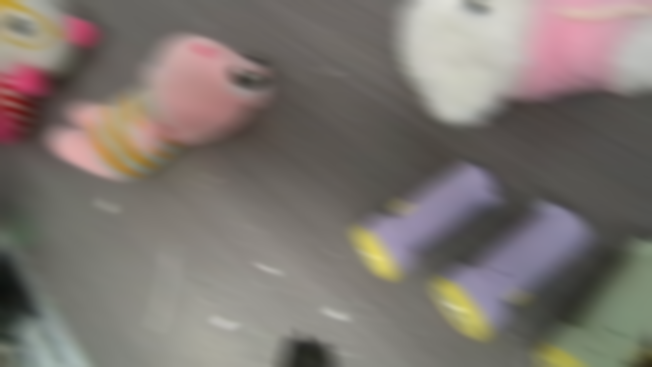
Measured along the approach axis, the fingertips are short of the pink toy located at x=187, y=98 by 237 millimetres.
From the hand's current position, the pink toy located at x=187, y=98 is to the left.
